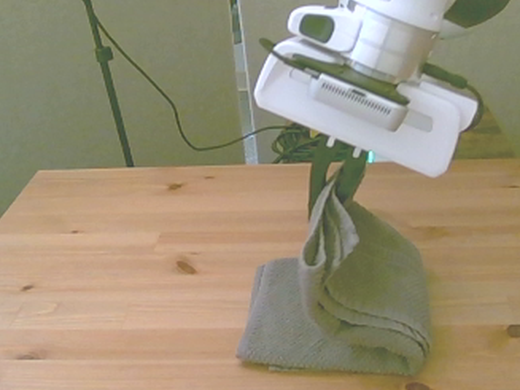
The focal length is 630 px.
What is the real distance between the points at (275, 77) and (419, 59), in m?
0.14
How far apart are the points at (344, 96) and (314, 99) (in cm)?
2.9
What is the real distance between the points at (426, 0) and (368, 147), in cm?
14.3
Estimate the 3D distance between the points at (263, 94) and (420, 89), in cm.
14.9
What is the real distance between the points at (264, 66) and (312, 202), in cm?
14.5
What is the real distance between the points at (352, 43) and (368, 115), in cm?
7.2
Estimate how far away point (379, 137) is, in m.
0.59
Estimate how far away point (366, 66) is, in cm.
54.9
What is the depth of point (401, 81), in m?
0.56
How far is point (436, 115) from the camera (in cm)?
57.7
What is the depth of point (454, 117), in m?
0.57
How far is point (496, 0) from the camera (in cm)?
61.5
